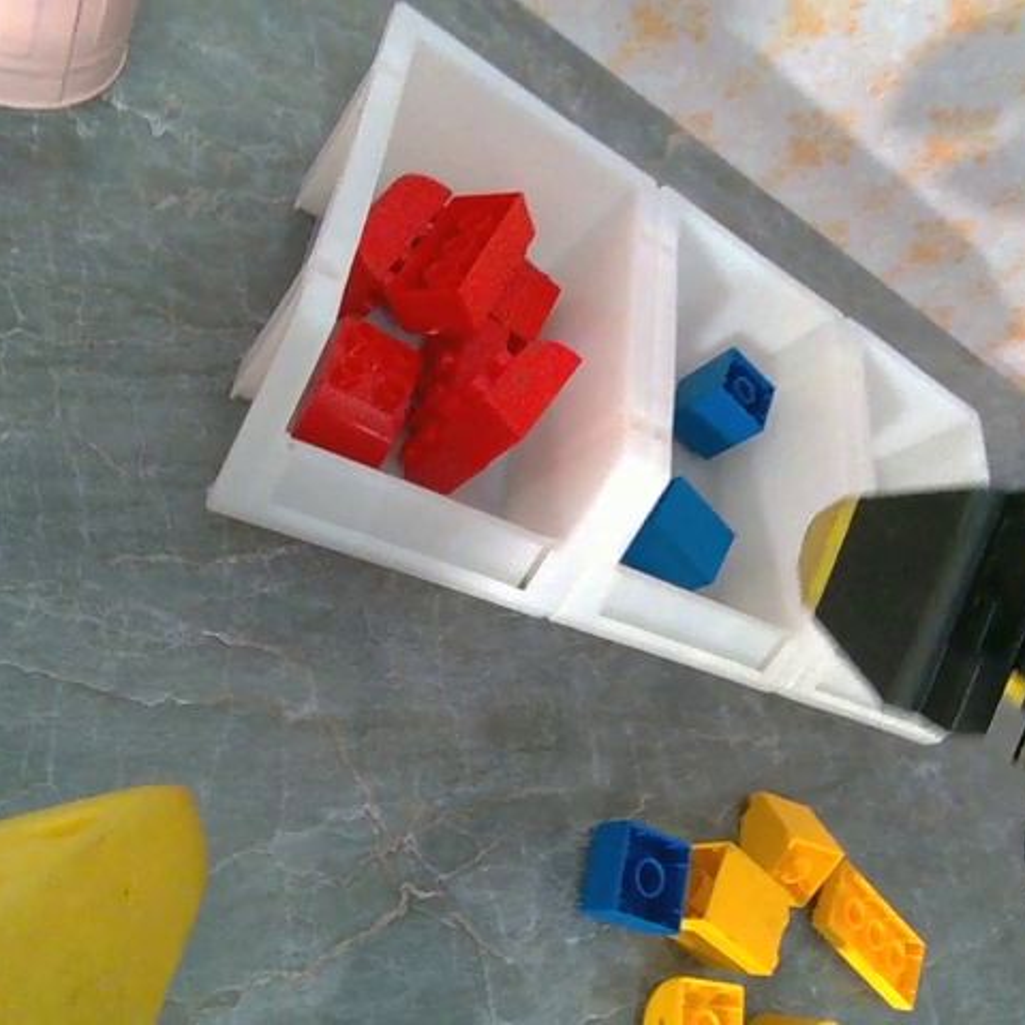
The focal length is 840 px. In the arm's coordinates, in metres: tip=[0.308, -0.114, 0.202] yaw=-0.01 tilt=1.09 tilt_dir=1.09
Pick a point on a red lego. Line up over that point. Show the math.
Red lego: pixel (356, 405)
Spot straight below the gripper: (157, 886)
Error right in the image: about 0.026 m
Error up in the image: about 0.154 m
Image right, in the arm's axes = (cos(yaw), sin(yaw)) = (cos(-0.01), sin(-0.01)) = (1.000, -0.010)
Image up, in the arm's axes = (-sin(yaw), cos(yaw)) = (0.010, 1.000)
Move = error right * image right + error up * image up = 0.026 * (1.000, -0.010) + 0.154 * (0.010, 1.000) = (0.028, 0.154) m
New position = tip + move = (0.308, -0.114) + (0.028, 0.154) = (0.336, 0.040) m
Length of the move = sqrt(0.028^2 + 0.154^2) = 0.157 m
Lined up before the move (within 0.02 m)? 0.157 >= 0.02, so no
